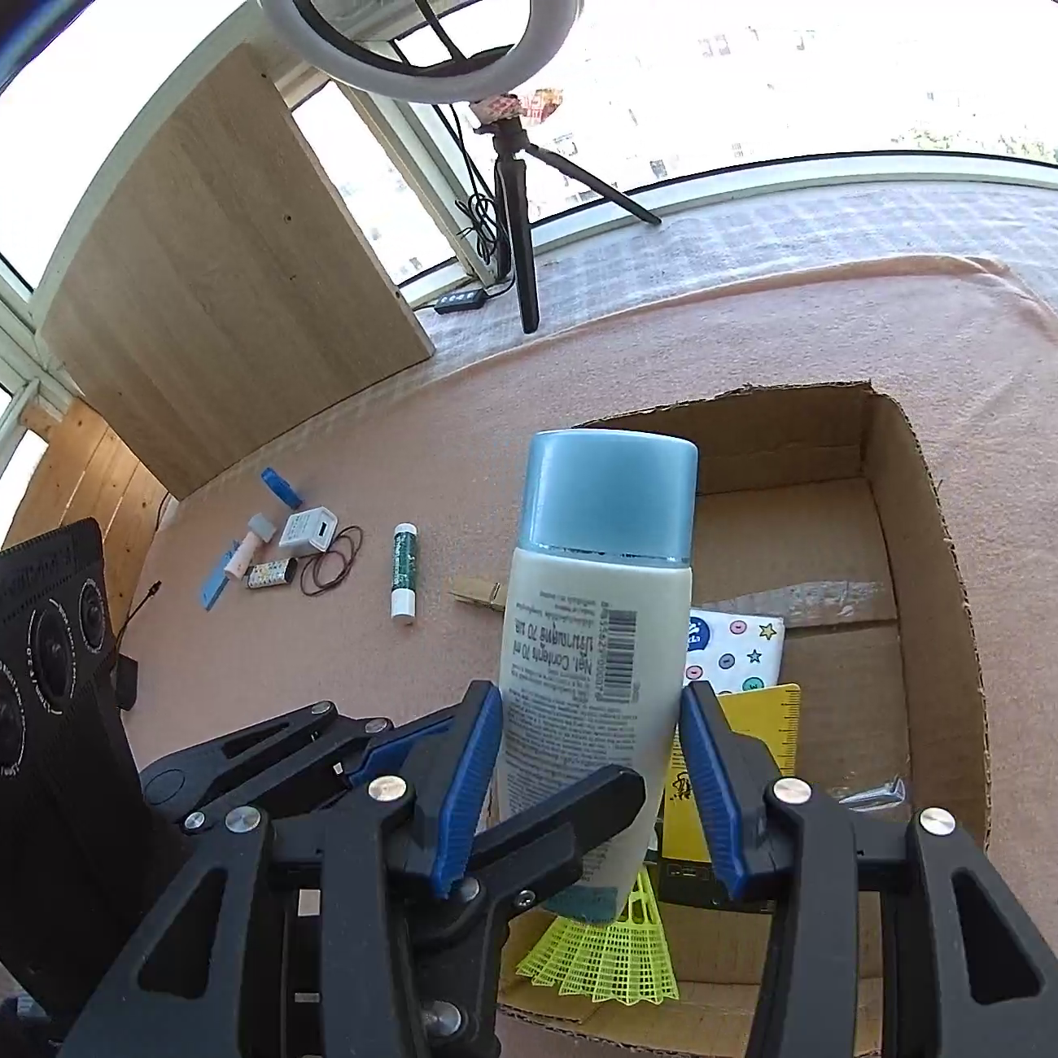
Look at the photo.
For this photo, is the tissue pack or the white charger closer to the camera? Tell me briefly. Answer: That's the tissue pack.
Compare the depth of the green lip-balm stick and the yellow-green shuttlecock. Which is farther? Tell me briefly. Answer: The green lip-balm stick is farther.
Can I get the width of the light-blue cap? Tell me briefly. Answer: Just about 0.040 m.
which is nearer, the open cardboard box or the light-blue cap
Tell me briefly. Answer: The light-blue cap, by the look of it.
